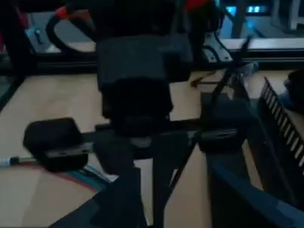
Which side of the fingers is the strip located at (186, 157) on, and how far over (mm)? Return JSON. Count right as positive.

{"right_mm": 17}

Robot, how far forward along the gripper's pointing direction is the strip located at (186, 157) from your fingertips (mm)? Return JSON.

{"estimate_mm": 93}

